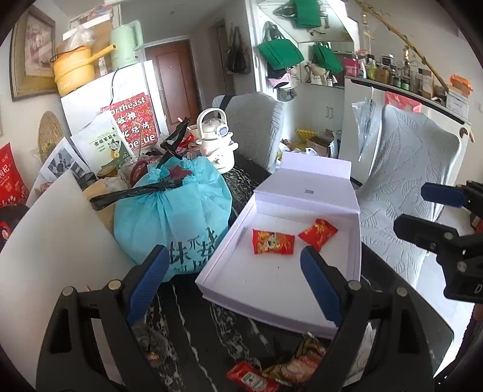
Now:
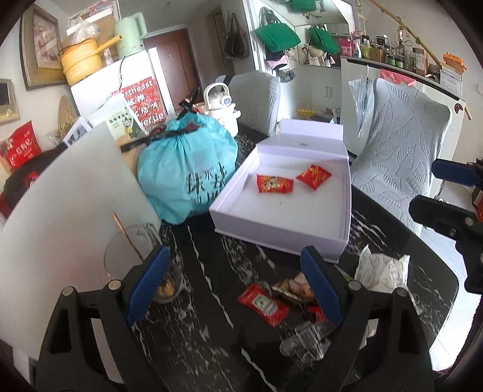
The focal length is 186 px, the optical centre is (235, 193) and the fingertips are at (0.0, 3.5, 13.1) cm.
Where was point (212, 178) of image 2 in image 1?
[199, 246]
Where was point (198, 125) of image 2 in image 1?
[185, 172]
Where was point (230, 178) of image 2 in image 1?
[221, 239]
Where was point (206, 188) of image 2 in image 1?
[191, 257]
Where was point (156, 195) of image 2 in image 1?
[134, 259]
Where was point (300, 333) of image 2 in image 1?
out of view
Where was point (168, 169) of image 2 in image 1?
[147, 234]
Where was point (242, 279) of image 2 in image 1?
[231, 354]
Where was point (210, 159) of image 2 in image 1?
[196, 224]
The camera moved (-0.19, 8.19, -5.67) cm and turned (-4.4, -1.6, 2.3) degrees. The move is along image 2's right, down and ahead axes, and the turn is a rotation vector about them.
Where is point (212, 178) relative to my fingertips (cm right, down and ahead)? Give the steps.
In image 1: (199, 246)
Lens distortion: small
Without the rotation = (199, 246) rotated by (4.4, 1.6, -2.3) degrees = (207, 232)
Shift in y = 232 − 178 = 54 px
Pixels from centre = 232 − 193 = 39 px
Depth = (focal length × move down − pixels from centre × move ahead) ÷ shift = (186 × 8.19 − 39 × (-5.67)) ÷ 54 = (1523.34 − (-221.13)) ÷ 54 = 1744.47 ÷ 54 = 32.3 cm
Right of the camera = (x − centre x) × depth ÷ focal length = (212 − 235) × 32.3 ÷ 186 = -4.0 cm
Down from the camera = (y − centre y) × depth ÷ focal length = (178 − 193) × 32.3 ÷ 186 = -2.6 cm
From the fingertips = (right, down, depth) − fingertips = (-4.0, -2.6, 32.3) − (0.0, 3.5, 13.1) = (-4.0, -6.1, 19.2) cm
Would the fingertips close on that exact spot? no
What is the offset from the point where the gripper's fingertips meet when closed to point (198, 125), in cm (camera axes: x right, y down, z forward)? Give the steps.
In image 1: (185, 172)
Lens distortion: too large to triangulate
Estimated depth ≈ 32.7 cm
Right of the camera ≈ -7.0 cm
Down from the camera ≈ -12.7 cm
From the fingertips = (right, down, depth) − fingertips = (-7.0, -12.7, 32.7) − (0.0, 3.5, 13.1) = (-7.0, -16.2, 19.6) cm
Would the fingertips close on that exact spot? no
